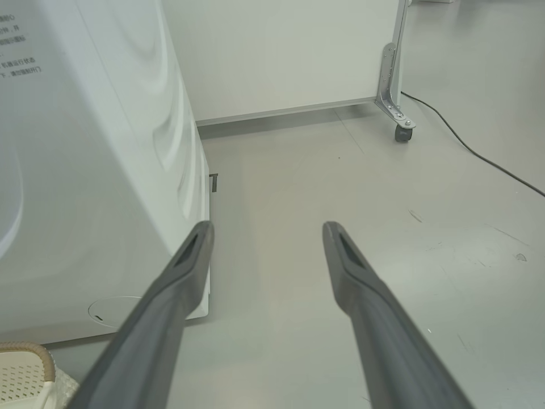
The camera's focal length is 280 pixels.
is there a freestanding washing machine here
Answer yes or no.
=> yes
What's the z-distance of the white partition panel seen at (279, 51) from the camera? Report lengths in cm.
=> about 75.7 cm
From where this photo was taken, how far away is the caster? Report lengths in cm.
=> about 79.5 cm
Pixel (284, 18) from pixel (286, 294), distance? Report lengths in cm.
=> about 66.2 cm
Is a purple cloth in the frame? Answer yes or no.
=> no
